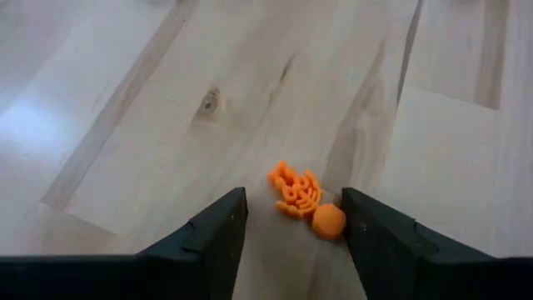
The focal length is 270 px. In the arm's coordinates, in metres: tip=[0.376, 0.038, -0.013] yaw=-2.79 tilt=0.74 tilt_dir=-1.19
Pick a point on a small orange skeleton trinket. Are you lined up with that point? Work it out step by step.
Small orange skeleton trinket: pixel (301, 197)
Where the gripper would land if it went straight down: (293, 199)
Gap right in the picture ≈ 0.002 m
Gap up in the picture ≈ -0.001 m
Picture right, in the arm's axes = (cos(yaw), sin(yaw)) = (cos(-2.79), sin(-2.79)) = (-0.939, -0.344)
Picture up, in the arm's axes = (-sin(yaw), cos(yaw)) = (0.344, -0.939)
Move = gap right · picture right + gap up · picture up = 0.002 · (-0.939, -0.344) + (-0.001) · (0.344, -0.939) = (-0.002, 0.000) m
New position = tip + move = (0.376, 0.038) + (-0.002, 0.000) = (0.374, 0.038) m
Distance to move = √((-0.002)² + 0.000²) = 0.002 m
Lined up (within 0.02 m)? 0.002 < 0.02, so yes
